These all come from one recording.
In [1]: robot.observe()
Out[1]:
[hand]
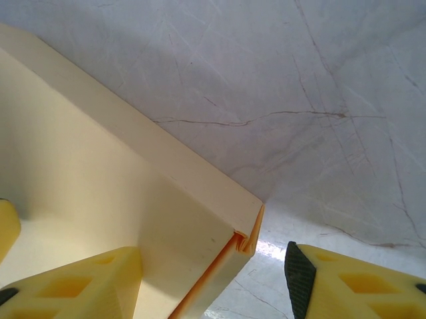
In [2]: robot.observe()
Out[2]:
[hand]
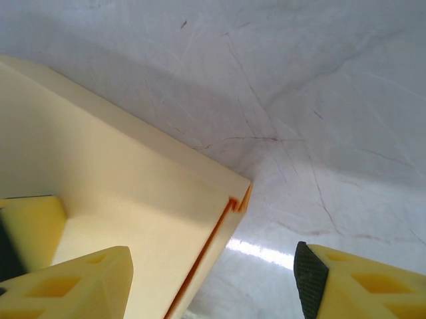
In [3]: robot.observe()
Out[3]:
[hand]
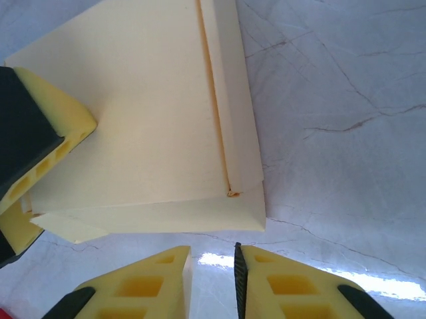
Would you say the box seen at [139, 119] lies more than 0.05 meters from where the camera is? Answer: yes
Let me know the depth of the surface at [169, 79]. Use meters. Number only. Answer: 0.114
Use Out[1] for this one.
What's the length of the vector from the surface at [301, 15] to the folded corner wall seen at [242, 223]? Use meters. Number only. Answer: 0.078
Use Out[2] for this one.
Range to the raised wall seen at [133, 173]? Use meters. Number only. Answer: 0.122
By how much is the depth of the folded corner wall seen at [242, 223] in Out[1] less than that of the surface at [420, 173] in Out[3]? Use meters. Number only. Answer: 0.025
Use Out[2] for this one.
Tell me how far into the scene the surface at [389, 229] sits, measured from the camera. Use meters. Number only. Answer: 0.125
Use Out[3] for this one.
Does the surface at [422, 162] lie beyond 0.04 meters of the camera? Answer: yes
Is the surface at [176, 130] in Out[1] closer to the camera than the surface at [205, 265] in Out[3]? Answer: yes
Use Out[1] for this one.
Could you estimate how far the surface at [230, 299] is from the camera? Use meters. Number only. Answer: 0.131
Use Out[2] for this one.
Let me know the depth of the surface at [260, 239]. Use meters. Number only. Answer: 0.146
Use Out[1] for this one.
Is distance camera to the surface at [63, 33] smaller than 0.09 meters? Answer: no
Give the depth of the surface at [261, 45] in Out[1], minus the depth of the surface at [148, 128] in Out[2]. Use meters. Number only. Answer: -0.041
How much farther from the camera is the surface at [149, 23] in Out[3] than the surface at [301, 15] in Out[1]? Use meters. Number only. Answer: 0.021
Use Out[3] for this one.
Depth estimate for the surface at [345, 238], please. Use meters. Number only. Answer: 0.126
